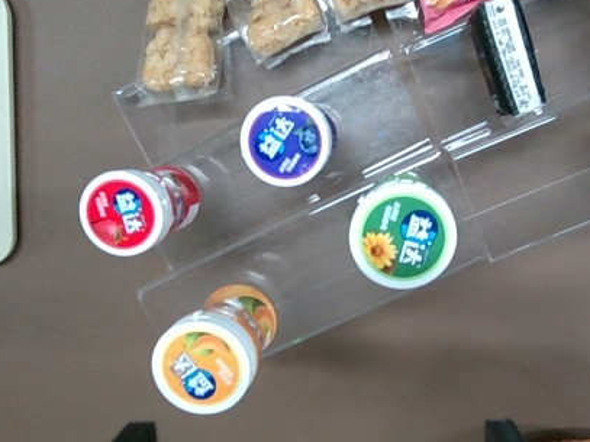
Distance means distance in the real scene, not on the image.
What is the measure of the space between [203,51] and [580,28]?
1.041ft

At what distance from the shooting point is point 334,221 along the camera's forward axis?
518 millimetres

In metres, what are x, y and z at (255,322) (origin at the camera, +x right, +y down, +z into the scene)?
(-0.023, 0.062, 0.343)

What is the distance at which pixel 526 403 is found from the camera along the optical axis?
51.3cm

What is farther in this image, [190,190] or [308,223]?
[308,223]

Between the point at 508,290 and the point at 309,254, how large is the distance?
18.9 cm

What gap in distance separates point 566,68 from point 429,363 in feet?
0.969

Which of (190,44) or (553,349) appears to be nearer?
(190,44)

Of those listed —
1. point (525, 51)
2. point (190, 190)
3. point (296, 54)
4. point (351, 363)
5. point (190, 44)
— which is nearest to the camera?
point (525, 51)

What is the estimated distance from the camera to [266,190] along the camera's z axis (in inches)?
20.68

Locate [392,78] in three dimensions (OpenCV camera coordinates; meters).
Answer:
(0.086, -0.125, 0.488)

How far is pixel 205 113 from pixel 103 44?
11.2 centimetres

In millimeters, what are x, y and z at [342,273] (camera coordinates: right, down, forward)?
(46, 49, 523)

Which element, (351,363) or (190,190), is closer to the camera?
(190,190)

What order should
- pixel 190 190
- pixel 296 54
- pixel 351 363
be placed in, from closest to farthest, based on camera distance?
pixel 190 190, pixel 296 54, pixel 351 363

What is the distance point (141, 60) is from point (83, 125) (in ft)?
0.274

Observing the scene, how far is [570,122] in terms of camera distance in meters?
0.468

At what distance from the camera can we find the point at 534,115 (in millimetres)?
343

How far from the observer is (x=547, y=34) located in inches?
18.10

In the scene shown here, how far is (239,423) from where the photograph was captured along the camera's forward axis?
0.566 m

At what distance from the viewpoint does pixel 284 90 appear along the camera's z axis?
507 mm

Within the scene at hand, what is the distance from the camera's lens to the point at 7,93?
55.0cm

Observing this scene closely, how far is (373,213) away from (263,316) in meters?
0.120
